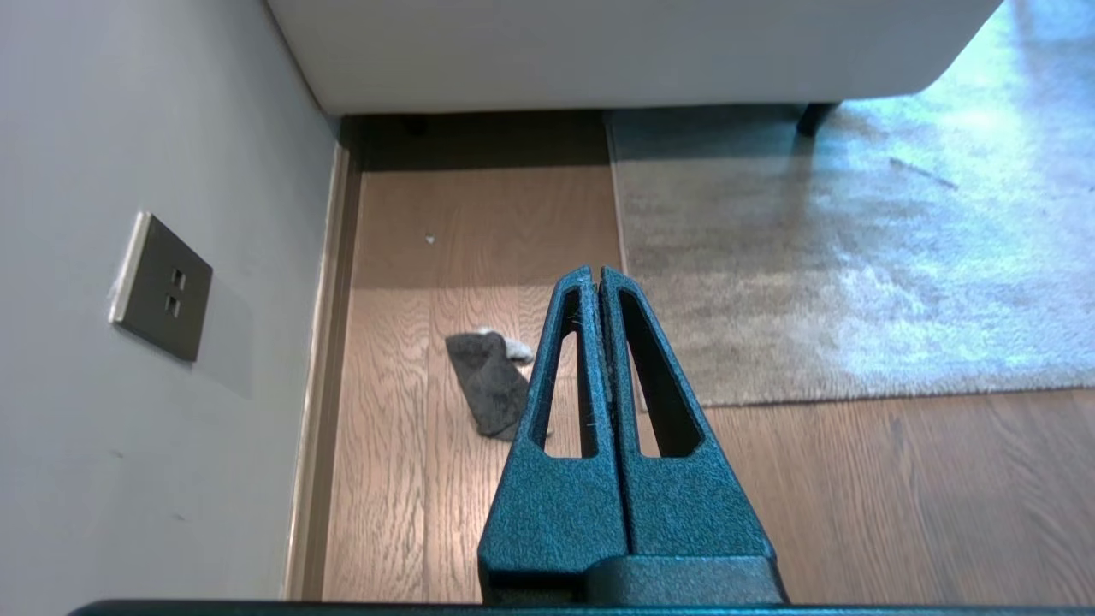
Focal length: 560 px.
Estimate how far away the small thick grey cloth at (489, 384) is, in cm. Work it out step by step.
Actual size: about 7.3 cm
Edge pixels: (464, 394), (520, 373)
Size in the image = sqrt((520 - 464)^2 + (394 - 373)^2) = 60 px
Distance = focal length * actual size / size in the image = 560 * 7.3 / 60 = 68.1 cm
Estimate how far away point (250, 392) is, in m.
0.533
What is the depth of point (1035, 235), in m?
0.855
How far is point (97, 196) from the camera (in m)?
0.344
